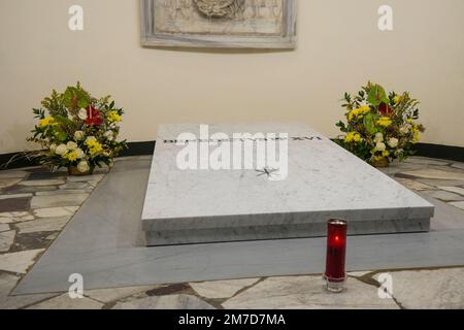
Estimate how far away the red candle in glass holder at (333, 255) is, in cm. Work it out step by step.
Edges: (336, 218), (334, 292)
Real size ~ 30.5 cm
Size in the image = sqrt((336 - 334)**2 + (292 - 218)**2) = 74 px
Focal length ~ 540 px
Depth = focal length * real size / size in the image = 540 * 30.5 / 74 = 222.6 cm
